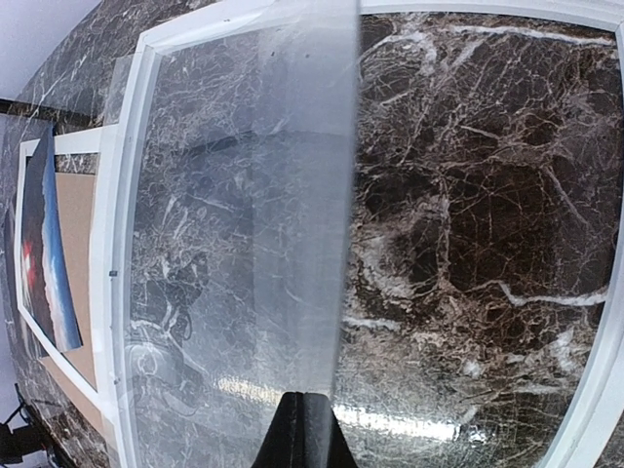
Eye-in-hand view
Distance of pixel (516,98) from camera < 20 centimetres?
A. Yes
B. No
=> A
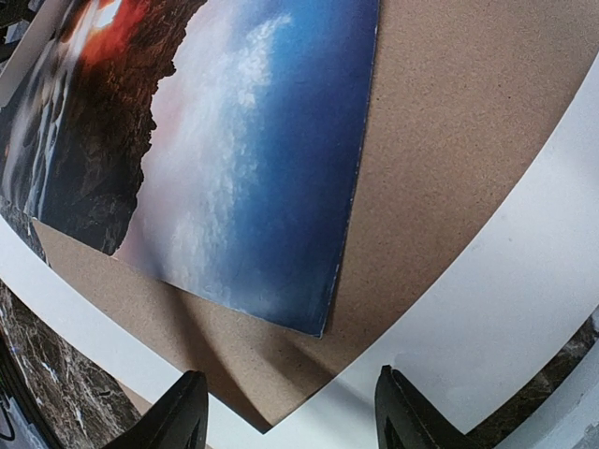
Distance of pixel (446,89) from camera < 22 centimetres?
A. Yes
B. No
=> A
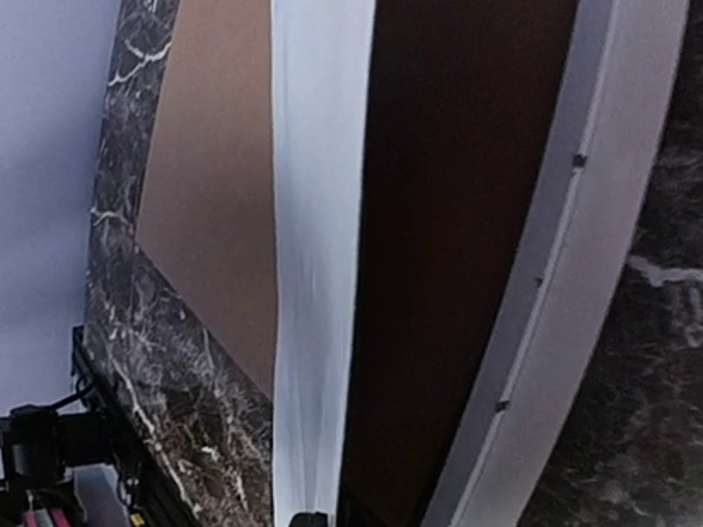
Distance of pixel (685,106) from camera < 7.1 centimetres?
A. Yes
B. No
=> B
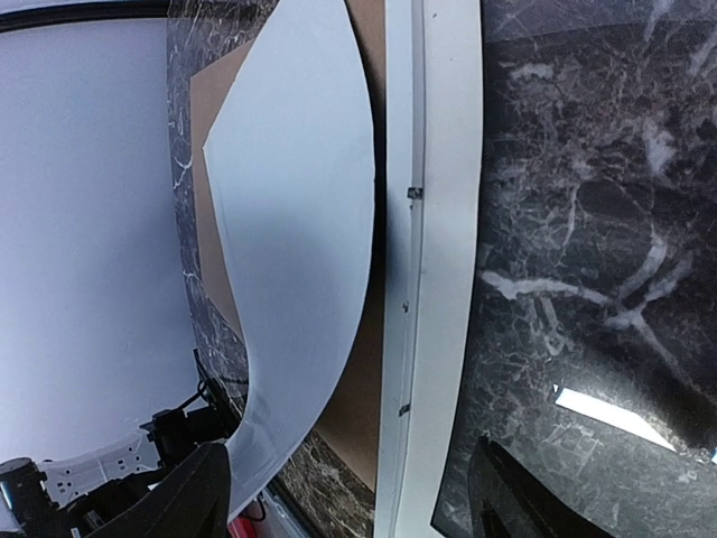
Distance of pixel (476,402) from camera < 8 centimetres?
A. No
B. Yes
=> A
